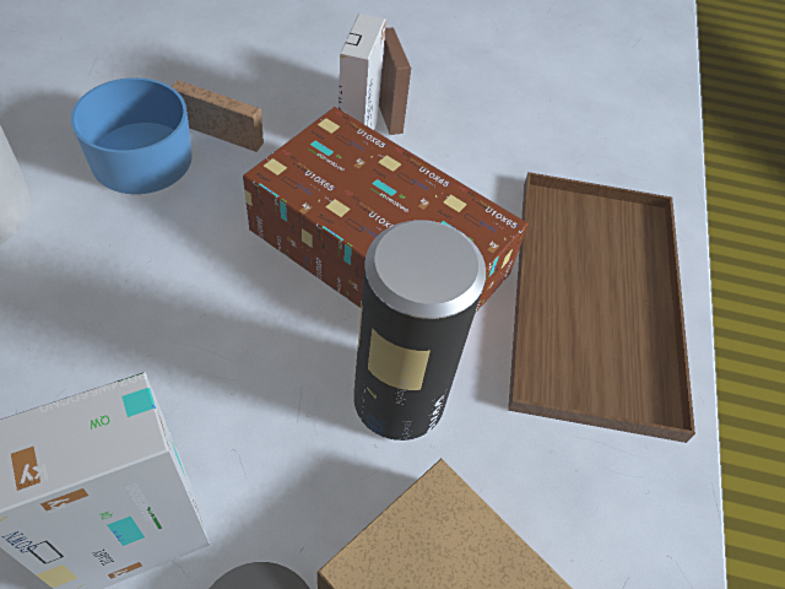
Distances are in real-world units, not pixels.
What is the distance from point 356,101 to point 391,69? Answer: 45 millimetres
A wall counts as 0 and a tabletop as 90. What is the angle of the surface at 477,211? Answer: 90 degrees
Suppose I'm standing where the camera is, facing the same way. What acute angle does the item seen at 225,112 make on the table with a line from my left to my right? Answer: 22 degrees
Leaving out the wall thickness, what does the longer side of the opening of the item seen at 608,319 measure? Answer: 183 millimetres
